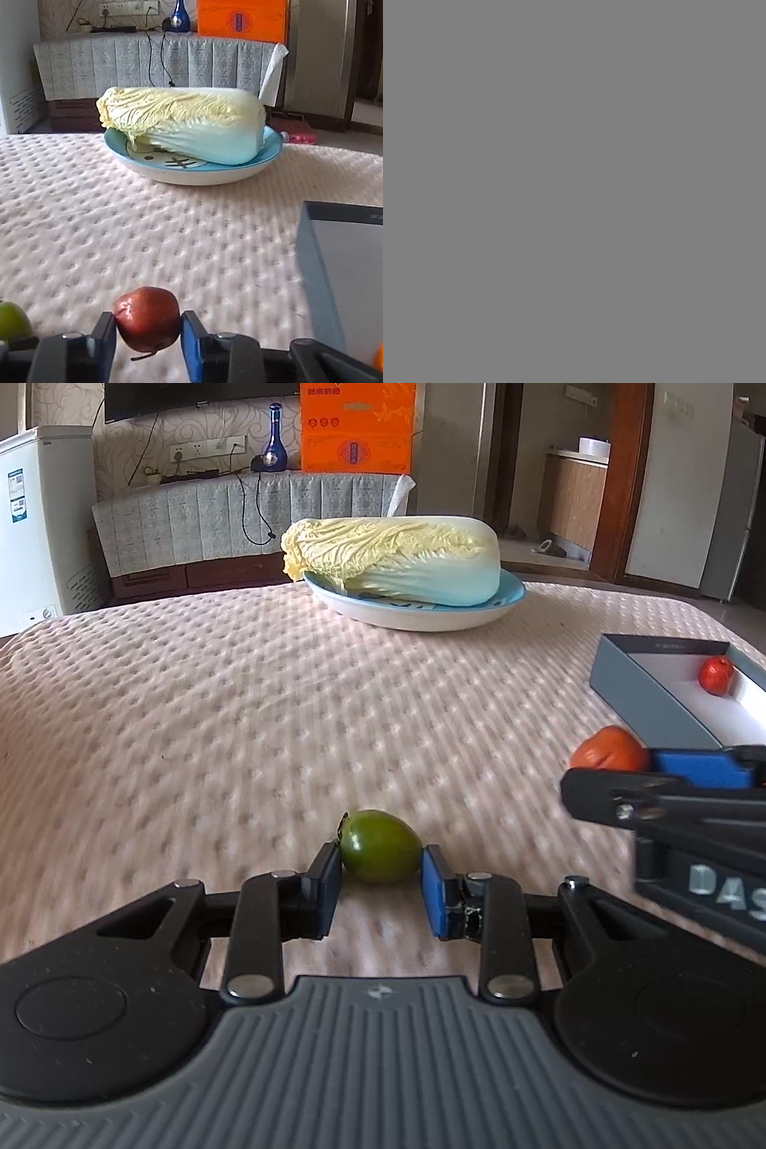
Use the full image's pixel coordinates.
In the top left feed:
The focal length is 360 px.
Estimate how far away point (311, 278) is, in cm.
21.7
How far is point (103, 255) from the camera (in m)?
0.275
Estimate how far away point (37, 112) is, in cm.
192.3
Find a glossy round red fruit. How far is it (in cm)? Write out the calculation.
Location: (147, 318)
Endpoints: (135, 289), (163, 349)
Apparent size = √((163 - 135)² + (349 - 289)²) = 66 px
True size ≈ 2.5 cm
Depth = focal length · true size / apparent size = 360 · 2.5 / 66 = 13.6 cm
